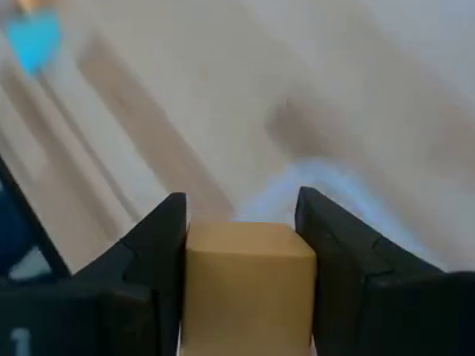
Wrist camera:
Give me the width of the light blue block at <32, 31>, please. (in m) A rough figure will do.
Probably around 0.04 metres.

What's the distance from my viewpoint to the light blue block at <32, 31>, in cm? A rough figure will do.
The camera is 33 centimetres from the light blue block at <32, 31>.

